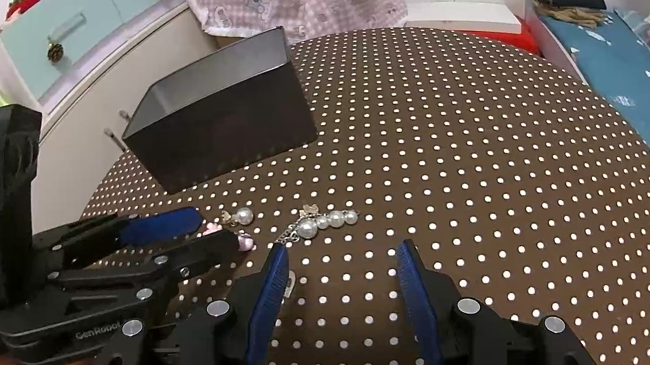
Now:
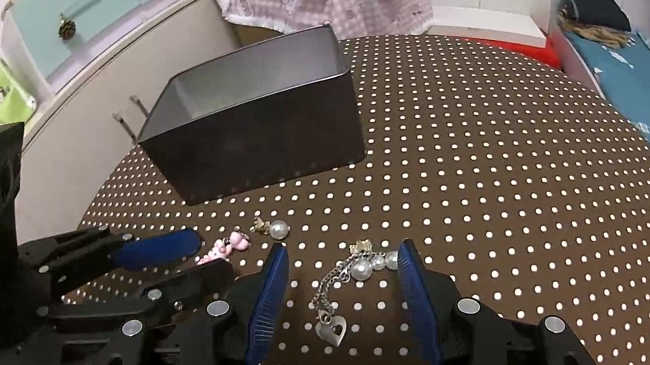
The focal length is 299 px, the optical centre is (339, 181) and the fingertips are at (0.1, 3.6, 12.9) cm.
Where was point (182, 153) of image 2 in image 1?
[160, 146]
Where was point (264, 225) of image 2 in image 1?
[230, 217]
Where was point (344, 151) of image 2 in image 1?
[296, 133]
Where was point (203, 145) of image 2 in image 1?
[177, 138]
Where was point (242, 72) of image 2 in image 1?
[209, 72]
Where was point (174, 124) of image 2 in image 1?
[151, 120]
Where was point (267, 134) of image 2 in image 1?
[228, 122]
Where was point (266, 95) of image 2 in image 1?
[225, 87]
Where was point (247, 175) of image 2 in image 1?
[217, 162]
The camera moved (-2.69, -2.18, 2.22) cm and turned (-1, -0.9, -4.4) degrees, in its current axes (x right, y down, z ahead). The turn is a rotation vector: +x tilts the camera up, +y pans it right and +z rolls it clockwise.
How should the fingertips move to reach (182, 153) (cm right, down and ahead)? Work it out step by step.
Same point in image 1: (160, 146)
Lens distortion: too large to triangulate
Depth ~ 17.0 cm
Right of the camera ~ -10.0 cm
Down from the camera ~ -1.8 cm
From the fingertips = (right, down, depth) - fingertips = (-10.0, -1.8, 17.0) - (0.1, 3.6, 12.9) = (-10.1, -5.4, 4.1) cm
Between the fingers? no
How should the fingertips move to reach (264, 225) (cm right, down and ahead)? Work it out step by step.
Same point in image 1: (230, 217)
Lens distortion: small
Without the rotation = (230, 217) rotated by (1, 0.9, 4.4) degrees = (233, 203)
Shift in x = 233 - 264 = -31 px
Pixels from centre = 233 - 339 = -106 px
Depth = (focal length * move right - pixels from centre * move ahead) / shift = (299 * (-2.69) - (-106) * 2.22) / (-31) = (-804.31 - (-235.32)) / (-31) = -568.99 / (-31) = 18.4 cm
Right of the camera = (x - centre x) * depth / focal length = (264 - 339) * 18.4 / 299 = -4.6 cm
Down from the camera = (y - centre y) * depth / focal length = (225 - 181) * 18.4 / 299 = 2.7 cm
From the fingertips = (right, down, depth) - fingertips = (-4.6, 2.7, 18.4) - (0.1, 3.6, 12.9) = (-4.7, -0.9, 5.5) cm
Between the fingers? no
